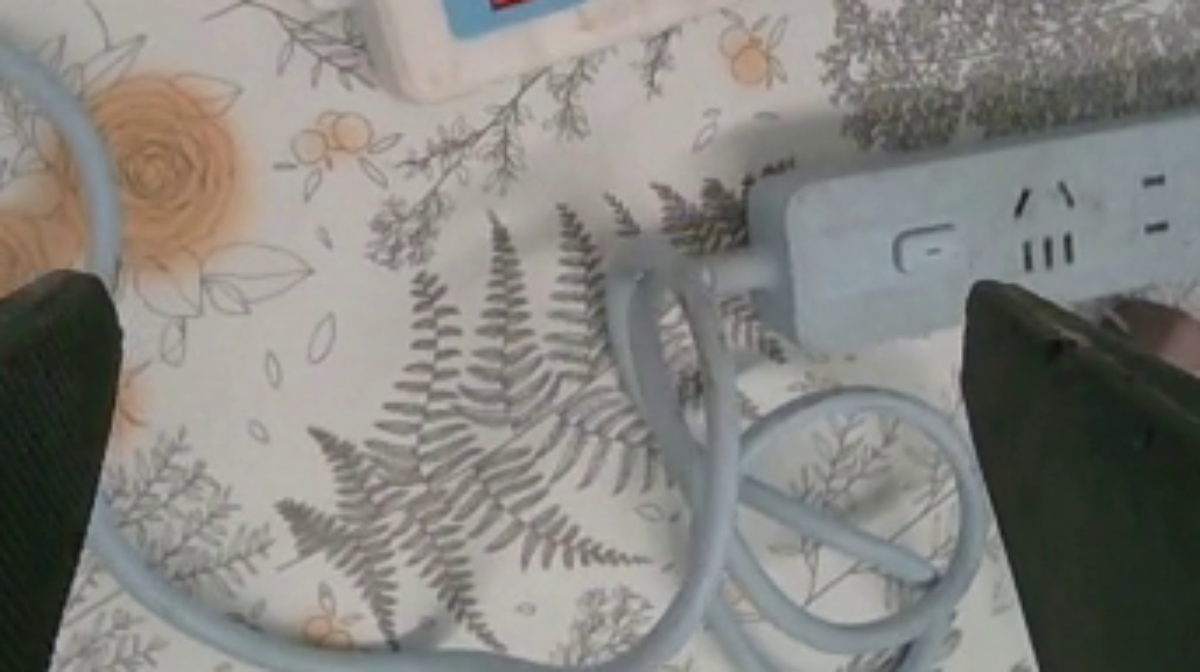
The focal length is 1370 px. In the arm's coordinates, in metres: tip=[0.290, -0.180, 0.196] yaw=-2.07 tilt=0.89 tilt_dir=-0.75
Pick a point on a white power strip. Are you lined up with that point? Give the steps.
White power strip: at (872, 253)
Going straight down, the gripper lands at: (316, 200)
Gap right in the image ≈ 0.135 m
Gap up in the image ≈ -0.014 m
Image right, in the arm's axes = (cos(yaw), sin(yaw)) = (cos(-2.07), sin(-2.07)) = (-0.479, -0.878)
Image up, in the arm's axes = (-sin(yaw), cos(yaw)) = (0.878, -0.479)
Move = gap right × image right + gap up × image up = 0.135 × (-0.479, -0.878) + (-0.014) × (0.878, -0.479) = (-0.077, -0.112) m
New position = tip + move = (0.290, -0.180) + (-0.077, -0.112) = (0.213, -0.292) m
Length of the move = √((-0.077)² + (-0.112)²) = 0.136 m
Lined up (within 0.02 m)? 0.136 ≥ 0.02, so no
